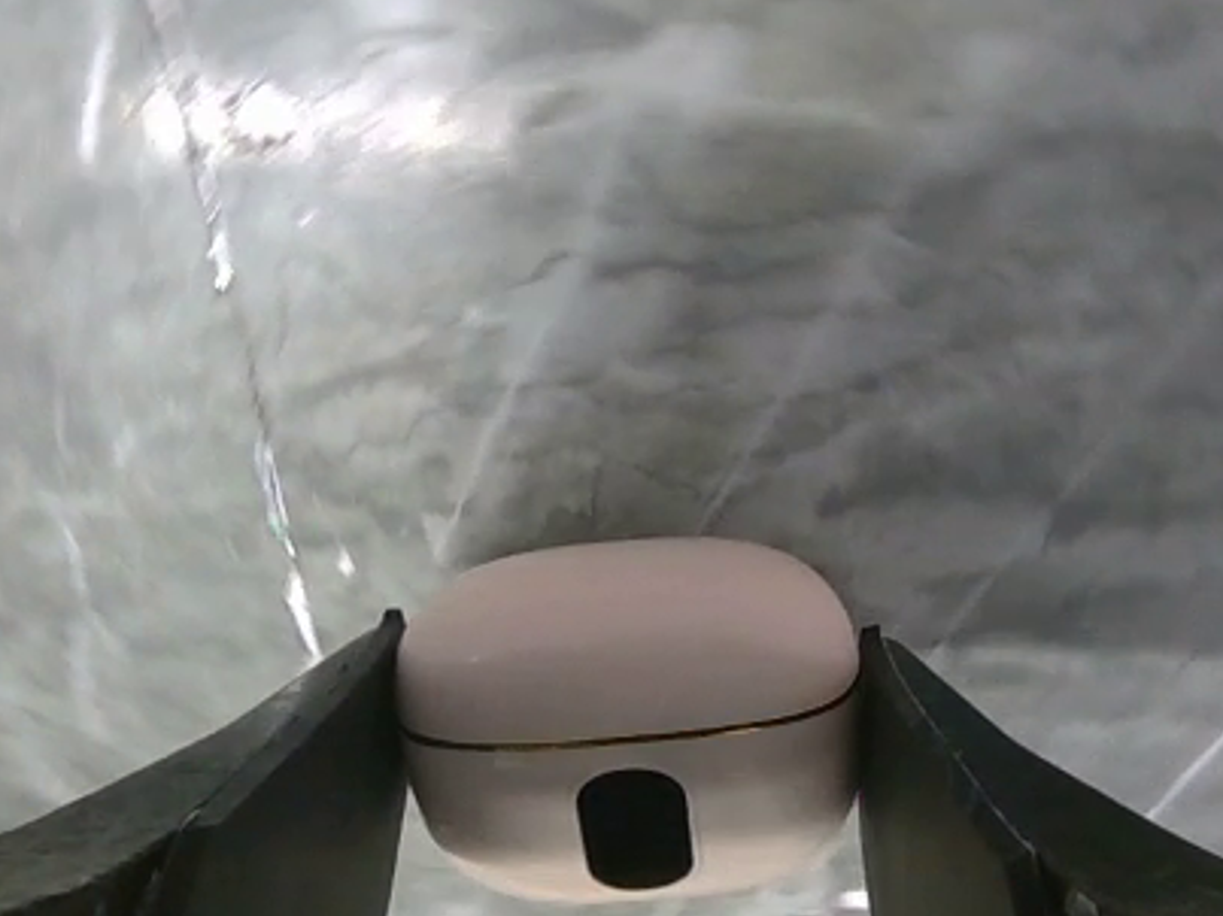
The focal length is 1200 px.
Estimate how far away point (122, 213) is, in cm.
13.6
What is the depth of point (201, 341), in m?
0.145
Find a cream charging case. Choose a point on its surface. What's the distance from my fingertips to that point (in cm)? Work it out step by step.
Where the fingertips would meet: pixel (631, 657), depth ≈ 14.9 cm
Cream charging case: pixel (629, 711), depth ≈ 12.9 cm
Forward = object depth - fingertip depth = 12.9 - 14.9 = -2.0 cm
Right of the fingertips ≈ 0.0 cm
Down from the fingertips ≈ 0.3 cm
Total distance = √(forward² + right² + down²) = √((-2.0)² + 0.0² + 0.3²) = 2.0 cm
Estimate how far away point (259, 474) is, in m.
0.156
